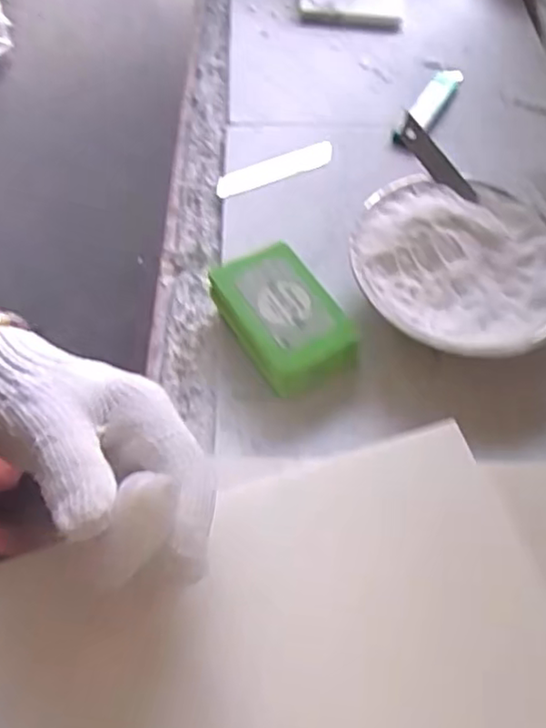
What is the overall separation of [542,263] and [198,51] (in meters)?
0.396

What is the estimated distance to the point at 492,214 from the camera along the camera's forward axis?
1.525ft

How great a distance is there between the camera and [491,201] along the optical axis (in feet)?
1.544

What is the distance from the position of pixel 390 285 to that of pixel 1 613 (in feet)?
0.919

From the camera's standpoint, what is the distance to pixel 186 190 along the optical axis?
54.1 cm

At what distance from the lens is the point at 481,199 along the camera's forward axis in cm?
47.2

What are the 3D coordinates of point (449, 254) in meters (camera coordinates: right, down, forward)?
(0.121, -0.076, 0.448)

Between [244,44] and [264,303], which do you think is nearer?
[264,303]

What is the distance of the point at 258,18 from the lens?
0.650 m

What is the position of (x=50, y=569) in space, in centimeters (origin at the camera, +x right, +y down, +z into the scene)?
(-10.9, 10.1, 35.2)

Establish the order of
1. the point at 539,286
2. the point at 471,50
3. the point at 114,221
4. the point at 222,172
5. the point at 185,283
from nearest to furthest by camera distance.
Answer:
the point at 539,286, the point at 185,283, the point at 222,172, the point at 471,50, the point at 114,221

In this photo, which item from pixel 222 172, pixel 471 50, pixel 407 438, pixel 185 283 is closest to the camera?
pixel 407 438

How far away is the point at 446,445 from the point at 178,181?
31.1cm

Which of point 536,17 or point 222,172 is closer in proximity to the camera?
point 222,172

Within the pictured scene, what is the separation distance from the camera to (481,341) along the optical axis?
41.2 cm

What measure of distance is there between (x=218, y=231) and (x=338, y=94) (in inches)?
7.44

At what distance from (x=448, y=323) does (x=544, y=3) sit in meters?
0.429

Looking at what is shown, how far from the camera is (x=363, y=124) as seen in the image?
56.4 cm

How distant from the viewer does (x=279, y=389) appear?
422 millimetres

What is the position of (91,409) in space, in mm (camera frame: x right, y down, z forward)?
(-81, 19, 314)

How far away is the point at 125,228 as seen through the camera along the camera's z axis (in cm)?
203.2

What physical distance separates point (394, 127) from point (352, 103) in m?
0.047

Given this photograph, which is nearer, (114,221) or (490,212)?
(490,212)
